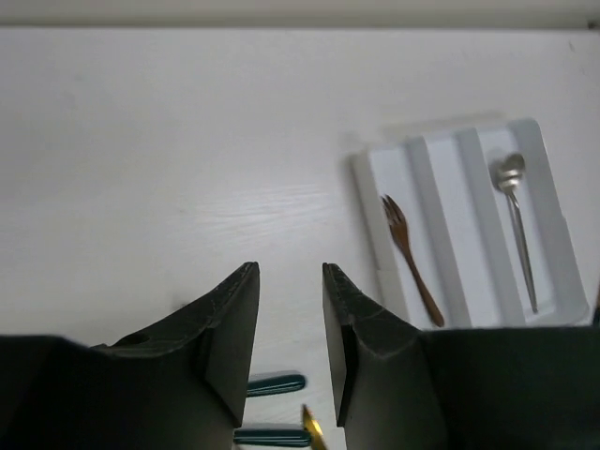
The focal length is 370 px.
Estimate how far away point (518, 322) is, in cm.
45.4
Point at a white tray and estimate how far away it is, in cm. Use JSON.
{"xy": [436, 173], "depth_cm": 45.2}
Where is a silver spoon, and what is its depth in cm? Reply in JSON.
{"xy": [511, 169], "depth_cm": 46.9}
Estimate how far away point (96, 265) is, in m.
0.322
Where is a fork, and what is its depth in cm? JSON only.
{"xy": [397, 220], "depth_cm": 42.2}
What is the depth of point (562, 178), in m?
0.534
